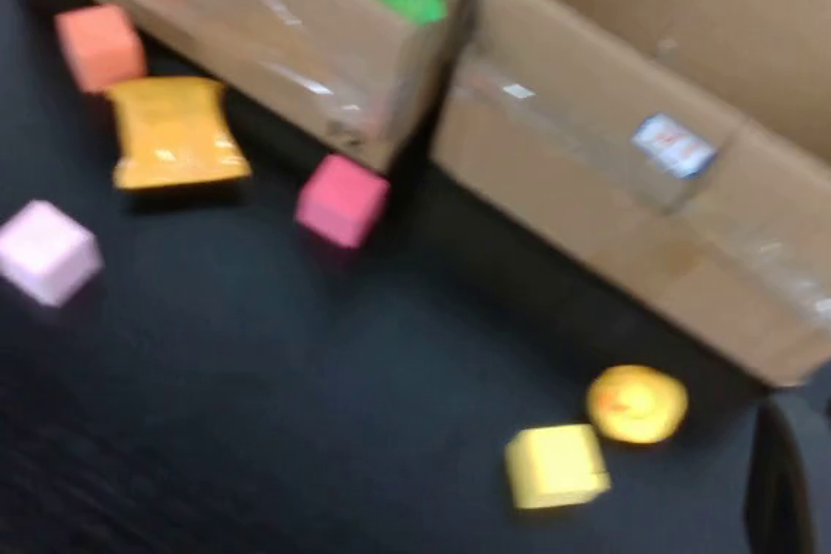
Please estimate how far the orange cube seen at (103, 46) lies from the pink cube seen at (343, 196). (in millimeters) Straight line: 181 millimeters.
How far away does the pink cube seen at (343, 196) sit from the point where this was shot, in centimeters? Somewhere near 54.5 centimeters.
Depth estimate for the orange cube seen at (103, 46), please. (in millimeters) About 563 millimeters.
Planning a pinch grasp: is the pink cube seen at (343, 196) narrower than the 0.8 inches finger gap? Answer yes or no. No.
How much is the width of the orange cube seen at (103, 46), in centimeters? Close to 4.5 centimeters.
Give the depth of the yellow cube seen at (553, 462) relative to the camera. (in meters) Estimated at 0.477 meters.
